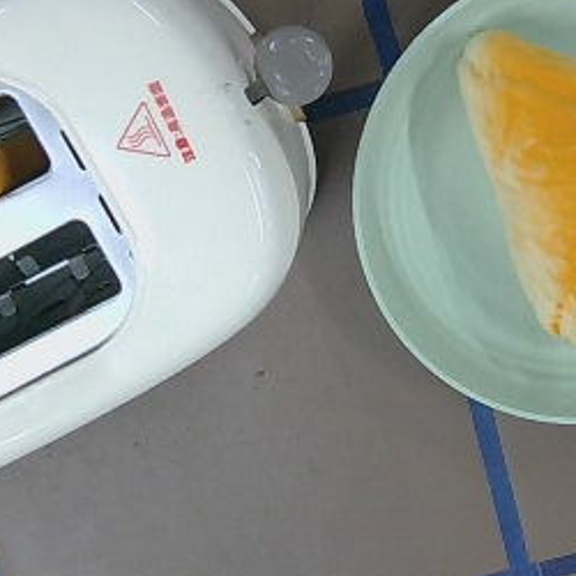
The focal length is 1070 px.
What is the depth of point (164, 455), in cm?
49.5
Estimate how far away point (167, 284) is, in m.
0.319
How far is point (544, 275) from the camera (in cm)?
43.9
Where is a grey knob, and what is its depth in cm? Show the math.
Position in the image: (296, 58)
Opposite edges: (254, 62), (332, 68)
Size in pixels = sqrt((332 - 254)**2 + (68 - 62)**2) = 78 px
True size ~ 2.4 cm
Distance from the camera = focal length * true size / size in pixels = 1070 * 2.4 / 78 = 32.9 cm
